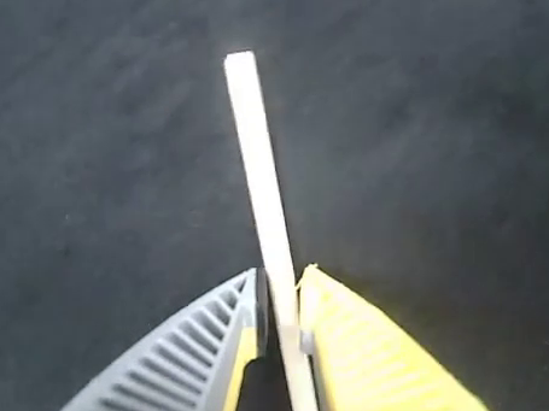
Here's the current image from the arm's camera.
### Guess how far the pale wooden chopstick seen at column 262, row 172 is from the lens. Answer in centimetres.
12.2 cm

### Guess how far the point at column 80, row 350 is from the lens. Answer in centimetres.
13.6 cm

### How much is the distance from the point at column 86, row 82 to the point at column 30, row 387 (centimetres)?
7.8 cm

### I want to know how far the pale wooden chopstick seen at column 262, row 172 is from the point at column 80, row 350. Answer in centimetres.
6.3 cm

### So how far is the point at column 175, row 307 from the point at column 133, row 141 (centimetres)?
4.1 cm

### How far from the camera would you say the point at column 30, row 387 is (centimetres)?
13.9 cm

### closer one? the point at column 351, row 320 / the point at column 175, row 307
the point at column 351, row 320

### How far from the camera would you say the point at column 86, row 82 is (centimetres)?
11.6 cm

